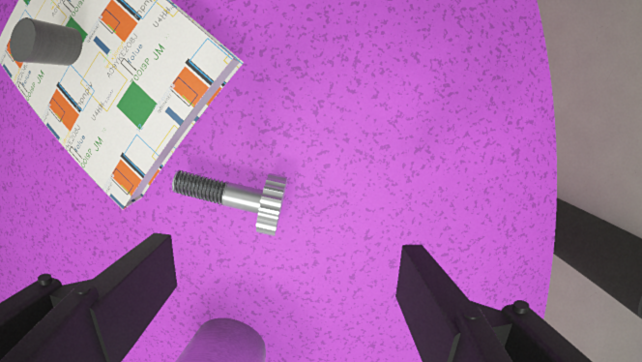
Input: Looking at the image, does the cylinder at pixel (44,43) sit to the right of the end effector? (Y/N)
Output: N
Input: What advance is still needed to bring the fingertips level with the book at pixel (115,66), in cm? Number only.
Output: 7.5
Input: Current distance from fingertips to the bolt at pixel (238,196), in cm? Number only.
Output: 8.7
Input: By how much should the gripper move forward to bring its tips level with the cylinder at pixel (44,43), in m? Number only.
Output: 0.036
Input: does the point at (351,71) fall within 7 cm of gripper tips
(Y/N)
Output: N
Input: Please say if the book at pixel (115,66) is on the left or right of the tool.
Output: left
